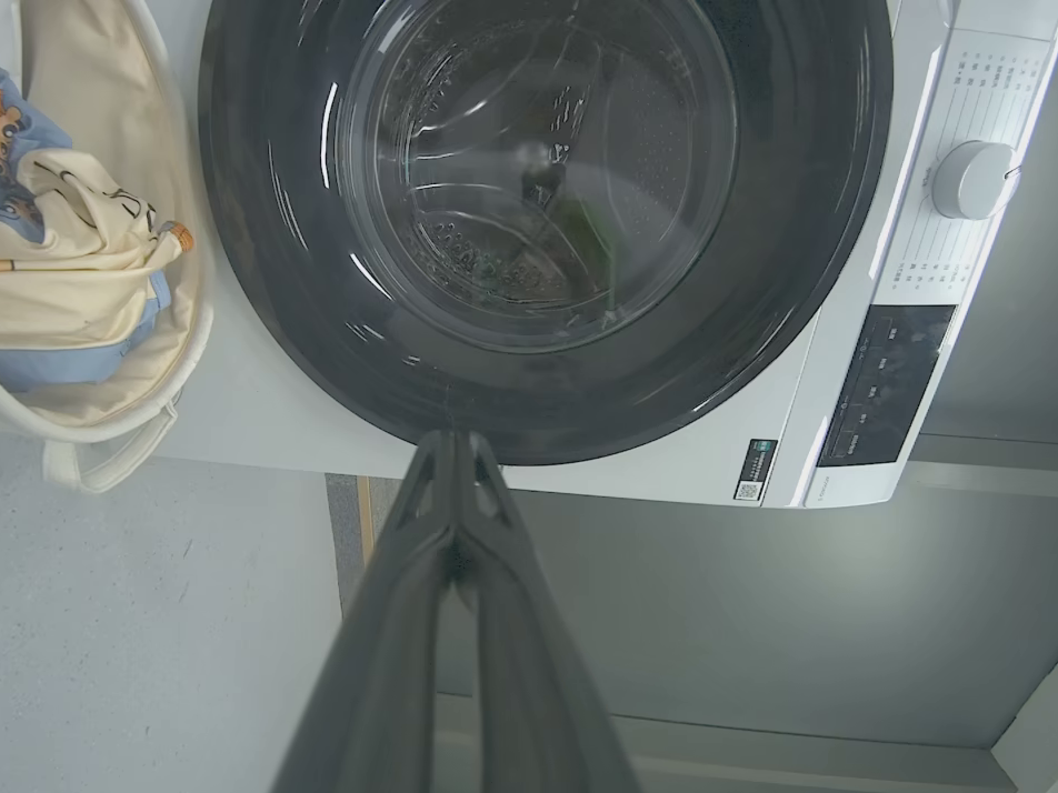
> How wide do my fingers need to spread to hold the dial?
Width-wise, the dial comes in at 5.4 centimeters.
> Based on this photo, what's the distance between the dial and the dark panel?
The dial and the dark panel are 17.0 centimeters apart.
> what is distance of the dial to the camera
The dial has a depth from the camera of 38.5 centimeters.
